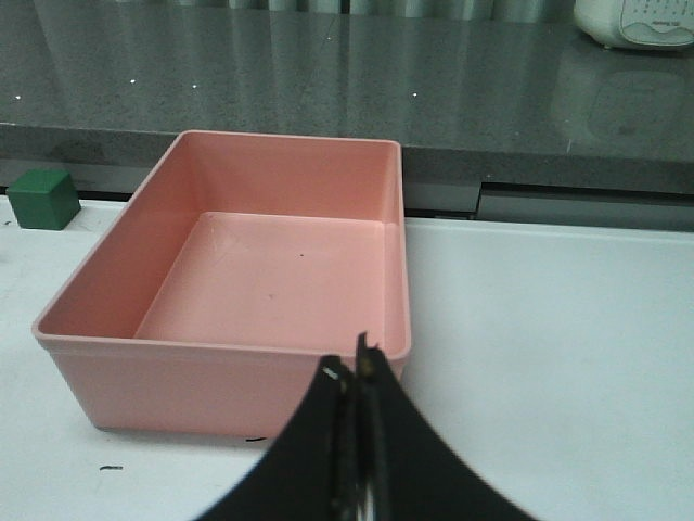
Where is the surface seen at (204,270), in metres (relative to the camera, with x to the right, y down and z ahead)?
(-0.142, 0.023, 0.545)

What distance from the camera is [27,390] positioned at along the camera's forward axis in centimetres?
42.5

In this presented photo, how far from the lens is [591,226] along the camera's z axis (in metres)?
0.645

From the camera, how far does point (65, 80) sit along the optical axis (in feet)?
2.364

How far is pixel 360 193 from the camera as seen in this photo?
61.0 centimetres

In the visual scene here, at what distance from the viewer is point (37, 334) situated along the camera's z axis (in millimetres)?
335

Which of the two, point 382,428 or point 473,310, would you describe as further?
point 473,310

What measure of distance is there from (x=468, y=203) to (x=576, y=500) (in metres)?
0.358

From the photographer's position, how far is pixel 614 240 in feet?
2.016

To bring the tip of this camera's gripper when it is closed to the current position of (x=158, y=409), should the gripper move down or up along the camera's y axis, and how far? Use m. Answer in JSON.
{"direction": "down", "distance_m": 0.081}

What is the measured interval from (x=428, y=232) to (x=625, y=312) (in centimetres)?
21.4

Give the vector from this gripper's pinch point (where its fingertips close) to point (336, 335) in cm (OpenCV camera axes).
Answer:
(-0.9, 4.7, 36.1)

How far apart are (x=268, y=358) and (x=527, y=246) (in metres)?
0.374

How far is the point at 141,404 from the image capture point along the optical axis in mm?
373

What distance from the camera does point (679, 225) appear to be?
2.077ft

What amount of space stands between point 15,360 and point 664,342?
563 millimetres

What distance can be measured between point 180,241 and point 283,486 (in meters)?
0.529

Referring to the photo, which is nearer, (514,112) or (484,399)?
(484,399)

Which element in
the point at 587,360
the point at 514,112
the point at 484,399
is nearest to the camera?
the point at 484,399

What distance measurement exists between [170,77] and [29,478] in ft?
1.801

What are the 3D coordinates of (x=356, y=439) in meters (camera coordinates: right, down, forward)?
(0.002, 0.036, 0.101)

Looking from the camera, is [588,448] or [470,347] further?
[470,347]

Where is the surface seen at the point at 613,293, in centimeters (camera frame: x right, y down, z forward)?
(27.0, 4.6, 54.0)

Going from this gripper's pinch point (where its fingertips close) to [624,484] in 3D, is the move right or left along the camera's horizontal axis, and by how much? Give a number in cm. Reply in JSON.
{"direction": "right", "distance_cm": 19.1}

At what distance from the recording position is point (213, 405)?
1.211 feet

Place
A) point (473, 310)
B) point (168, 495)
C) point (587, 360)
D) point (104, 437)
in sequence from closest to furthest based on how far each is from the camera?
1. point (168, 495)
2. point (104, 437)
3. point (587, 360)
4. point (473, 310)

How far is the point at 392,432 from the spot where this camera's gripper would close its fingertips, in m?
0.036
